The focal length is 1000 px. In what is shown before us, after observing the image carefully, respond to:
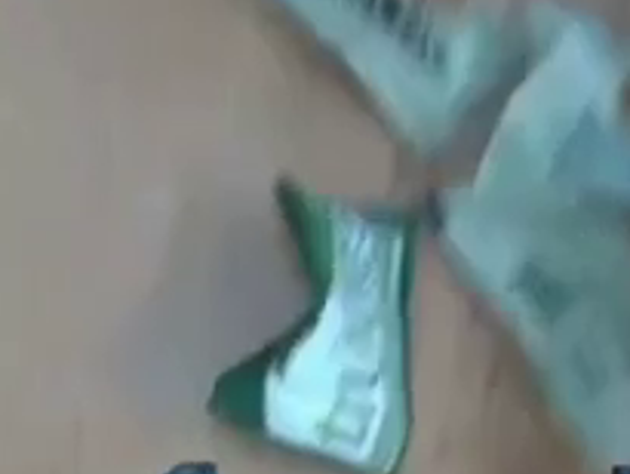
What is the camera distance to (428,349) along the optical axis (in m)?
0.19

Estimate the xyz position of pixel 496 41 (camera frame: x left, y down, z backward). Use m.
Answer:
(-0.038, -0.041, -0.216)

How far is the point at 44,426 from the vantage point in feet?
0.59

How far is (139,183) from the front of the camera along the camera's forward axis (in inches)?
7.87

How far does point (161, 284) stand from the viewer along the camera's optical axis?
0.19 meters

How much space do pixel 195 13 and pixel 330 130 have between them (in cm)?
3.8

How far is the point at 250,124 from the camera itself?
0.678 ft

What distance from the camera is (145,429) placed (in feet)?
0.60

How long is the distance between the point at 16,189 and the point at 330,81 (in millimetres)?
67

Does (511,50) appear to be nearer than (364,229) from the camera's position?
No

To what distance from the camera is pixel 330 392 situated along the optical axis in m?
0.17

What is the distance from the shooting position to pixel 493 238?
0.19 metres

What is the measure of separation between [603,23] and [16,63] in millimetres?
126

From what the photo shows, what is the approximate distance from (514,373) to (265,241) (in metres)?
0.06

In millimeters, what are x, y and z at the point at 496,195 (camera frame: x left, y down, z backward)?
(-35, -8, -197)
